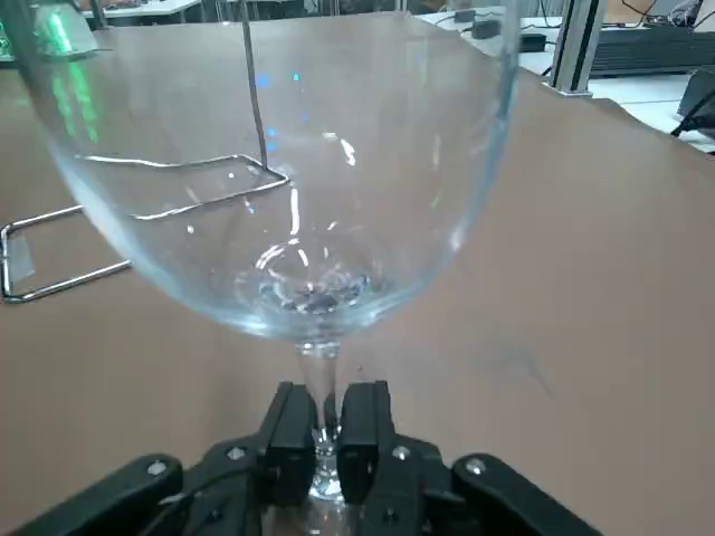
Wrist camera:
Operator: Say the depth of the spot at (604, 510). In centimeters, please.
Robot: 15.5
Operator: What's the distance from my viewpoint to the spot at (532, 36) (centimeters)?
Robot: 101.7
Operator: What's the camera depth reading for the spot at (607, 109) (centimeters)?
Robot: 56.9
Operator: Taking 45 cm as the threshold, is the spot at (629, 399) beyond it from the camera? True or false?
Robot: false
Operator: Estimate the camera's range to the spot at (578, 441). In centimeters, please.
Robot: 17.7
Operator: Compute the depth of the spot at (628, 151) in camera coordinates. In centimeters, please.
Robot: 44.7
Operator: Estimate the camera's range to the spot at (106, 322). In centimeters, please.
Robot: 24.4
